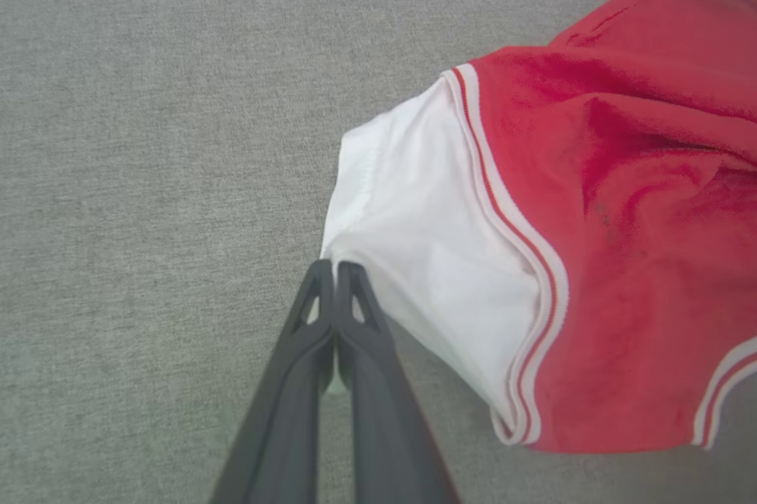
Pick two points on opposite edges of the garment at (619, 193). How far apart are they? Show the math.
Actual size ≈ 17.5 cm
Edge pixels: (547, 46), (722, 404)
Size in the image = sqrt((722 - 547)^2 + (404 - 46)^2) = 398 px
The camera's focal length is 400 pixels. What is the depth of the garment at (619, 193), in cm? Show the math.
Distance from the camera = focal length * actual size / size in the image = 400 * 17.5 / 398 = 17.6 cm
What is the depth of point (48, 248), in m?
0.149
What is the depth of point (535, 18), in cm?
22.7
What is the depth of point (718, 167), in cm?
18.1
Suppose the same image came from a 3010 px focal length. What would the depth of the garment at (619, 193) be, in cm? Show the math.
Distance from the camera = focal length * actual size / size in the image = 3010 * 17.5 / 398 = 132.3 cm
